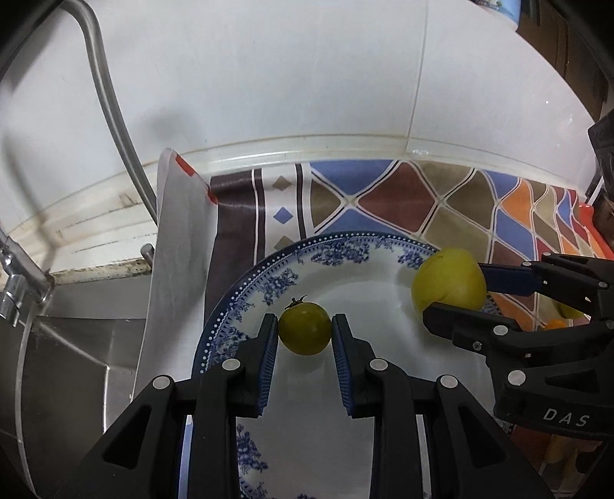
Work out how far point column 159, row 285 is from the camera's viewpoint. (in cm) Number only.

11.3

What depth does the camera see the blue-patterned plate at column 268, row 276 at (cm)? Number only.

15.9

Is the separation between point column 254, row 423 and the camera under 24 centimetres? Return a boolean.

True

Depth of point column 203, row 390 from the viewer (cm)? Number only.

6.1

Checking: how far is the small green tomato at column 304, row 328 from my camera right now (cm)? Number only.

11.2

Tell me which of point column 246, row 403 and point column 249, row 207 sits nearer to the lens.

point column 246, row 403

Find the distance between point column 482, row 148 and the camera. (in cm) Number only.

21.1

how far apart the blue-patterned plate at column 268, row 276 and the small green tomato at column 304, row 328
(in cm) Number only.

5.8

